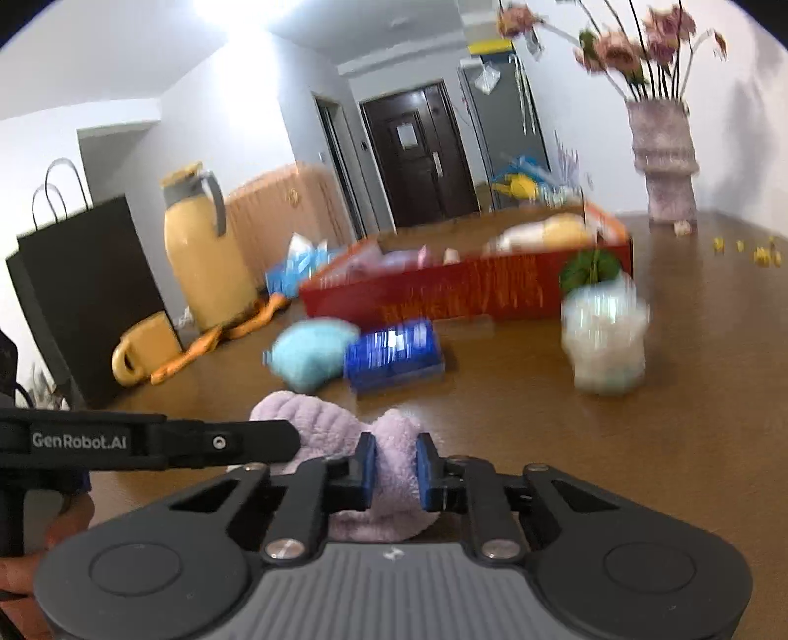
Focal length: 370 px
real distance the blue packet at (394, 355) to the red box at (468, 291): 93 millimetres
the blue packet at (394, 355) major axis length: 74 millimetres
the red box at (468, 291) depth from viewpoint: 310 millimetres
